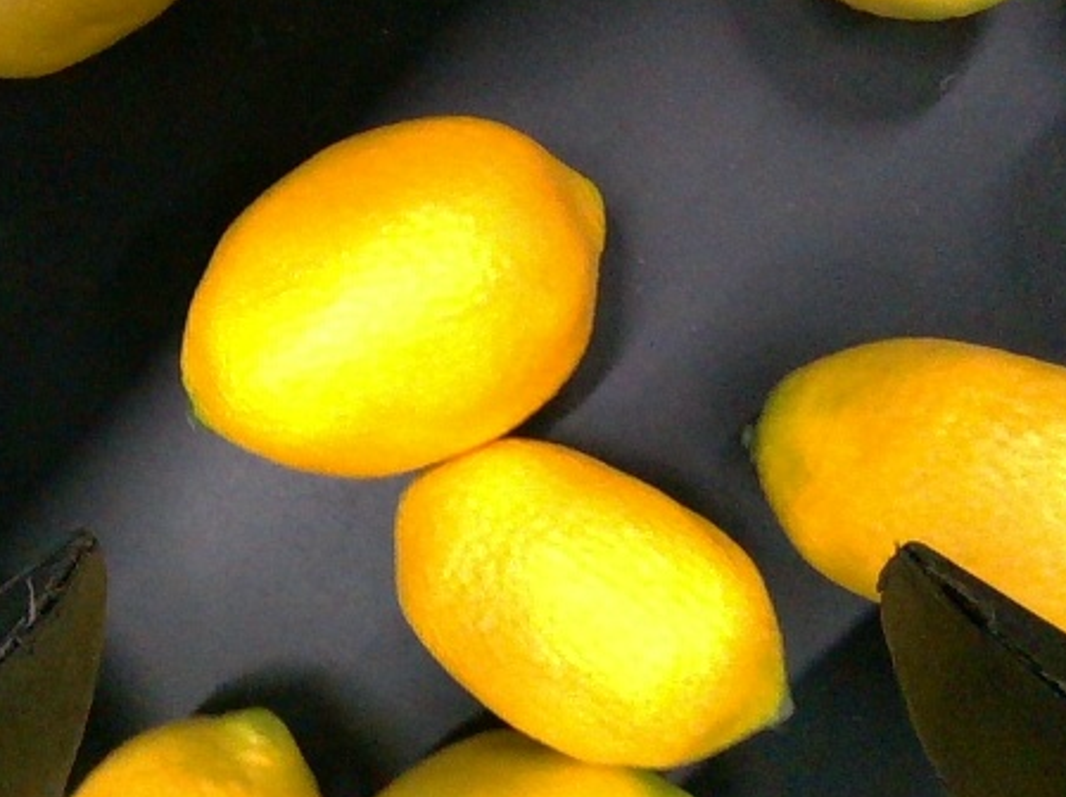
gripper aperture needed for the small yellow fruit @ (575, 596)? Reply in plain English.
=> Maybe 0.051m.
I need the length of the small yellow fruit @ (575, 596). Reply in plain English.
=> About 0.080m, I think.
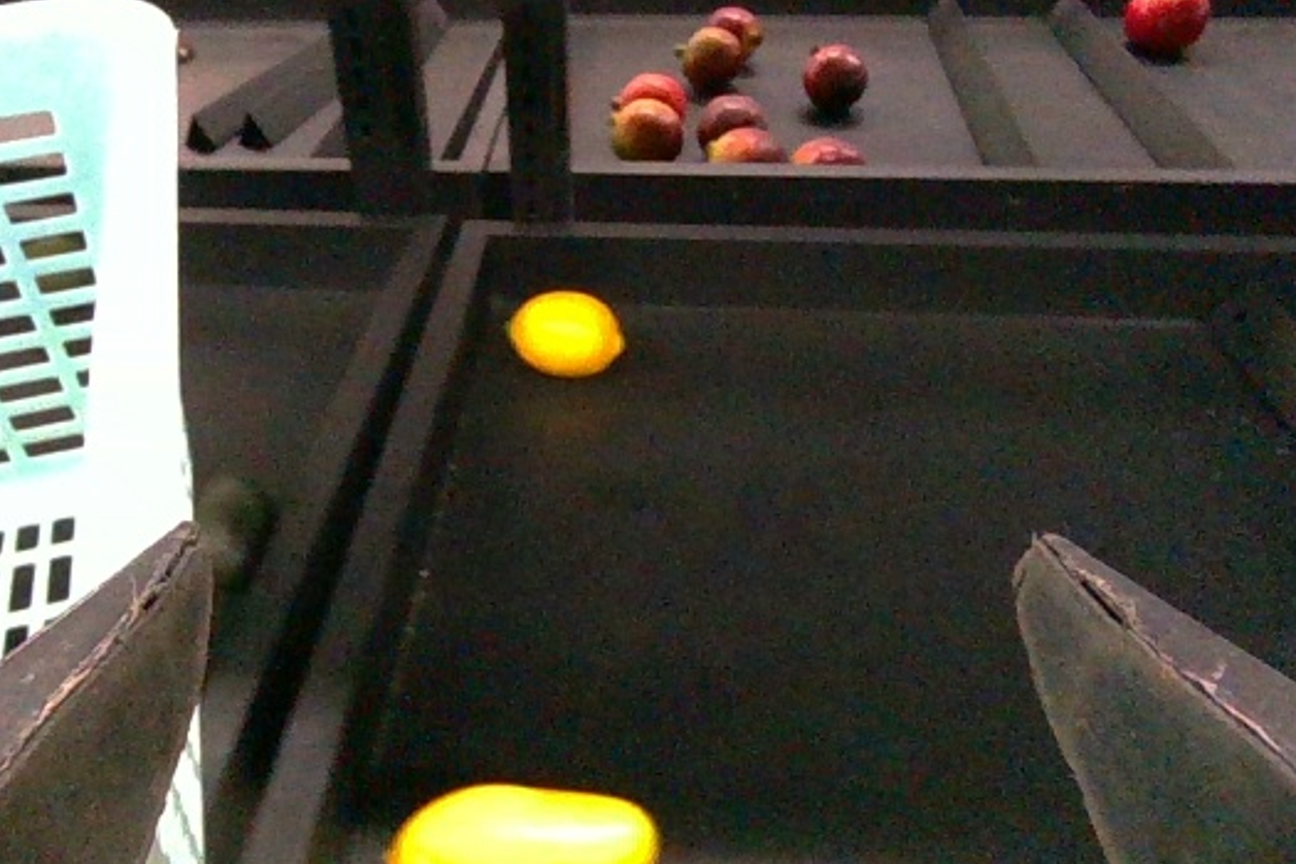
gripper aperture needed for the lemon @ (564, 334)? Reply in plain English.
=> Maybe 0.090m.
